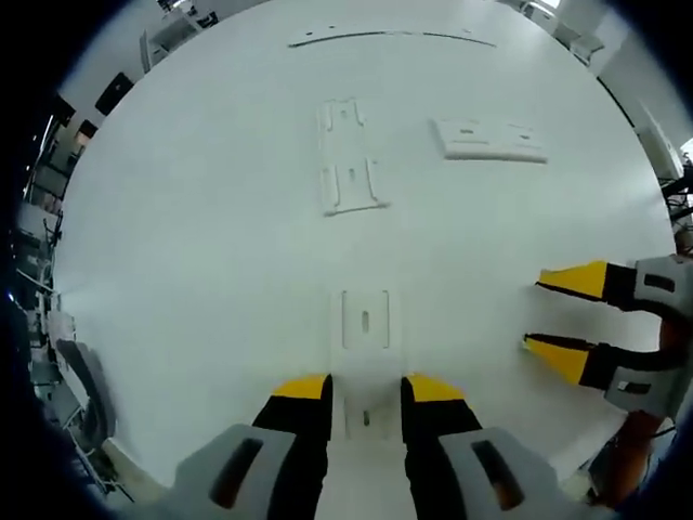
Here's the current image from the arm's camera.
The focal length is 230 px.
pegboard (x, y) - Not found
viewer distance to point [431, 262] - 0.129 meters
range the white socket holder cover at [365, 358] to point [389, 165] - 0.121 meters
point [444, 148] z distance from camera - 0.139 meters
